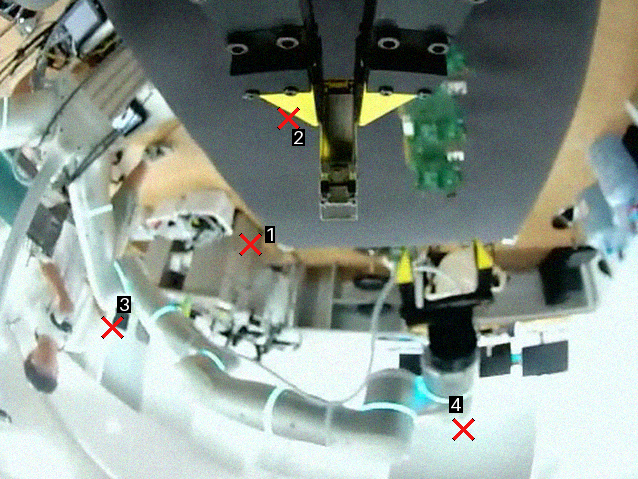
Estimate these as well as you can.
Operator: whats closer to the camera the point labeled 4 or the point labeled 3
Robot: The point labeled 4.
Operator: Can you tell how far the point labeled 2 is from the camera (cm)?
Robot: About 42 cm.
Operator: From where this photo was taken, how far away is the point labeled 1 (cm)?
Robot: About 228 cm.
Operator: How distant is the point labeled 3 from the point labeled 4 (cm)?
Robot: About 548 cm.
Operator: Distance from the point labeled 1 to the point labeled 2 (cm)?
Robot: About 194 cm.
